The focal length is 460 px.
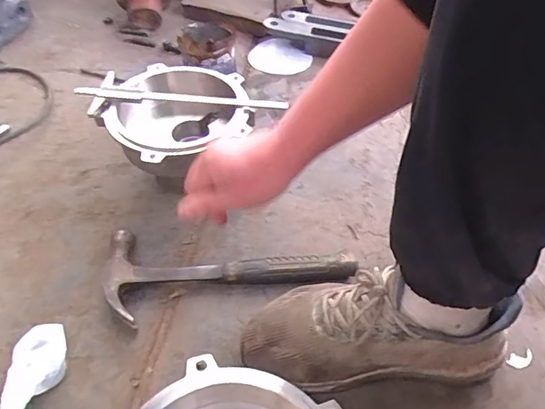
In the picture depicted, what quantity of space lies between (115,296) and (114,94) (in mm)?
285

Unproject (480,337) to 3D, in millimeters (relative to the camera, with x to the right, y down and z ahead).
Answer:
(213, 136, 467)

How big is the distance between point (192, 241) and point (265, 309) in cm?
16.4

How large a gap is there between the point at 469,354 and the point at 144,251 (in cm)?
41.9

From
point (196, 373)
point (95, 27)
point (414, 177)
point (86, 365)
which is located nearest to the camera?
point (414, 177)

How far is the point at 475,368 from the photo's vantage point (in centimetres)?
50.3

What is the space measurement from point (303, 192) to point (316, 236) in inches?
3.27

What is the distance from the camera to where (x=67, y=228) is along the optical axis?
2.150 feet

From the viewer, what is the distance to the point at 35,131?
79.6 centimetres

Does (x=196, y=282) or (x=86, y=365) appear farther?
(x=196, y=282)

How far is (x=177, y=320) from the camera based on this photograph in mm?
566

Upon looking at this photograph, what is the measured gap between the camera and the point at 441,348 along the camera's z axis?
46.7 centimetres

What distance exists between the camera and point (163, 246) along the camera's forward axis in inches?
25.09

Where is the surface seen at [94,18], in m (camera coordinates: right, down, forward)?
(-0.388, -0.406, 1.020)

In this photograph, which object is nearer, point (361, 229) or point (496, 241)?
point (496, 241)

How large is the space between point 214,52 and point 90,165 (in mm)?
292

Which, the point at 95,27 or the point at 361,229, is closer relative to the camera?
the point at 361,229

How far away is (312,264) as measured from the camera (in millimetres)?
593

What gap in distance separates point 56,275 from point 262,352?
0.984 feet

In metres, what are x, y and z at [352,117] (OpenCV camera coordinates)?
(0.080, -0.086, 0.456)

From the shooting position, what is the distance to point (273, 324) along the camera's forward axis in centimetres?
51.5

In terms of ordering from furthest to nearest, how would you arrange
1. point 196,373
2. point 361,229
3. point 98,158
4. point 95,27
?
point 95,27 > point 98,158 > point 361,229 > point 196,373

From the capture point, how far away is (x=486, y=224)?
1.023 feet
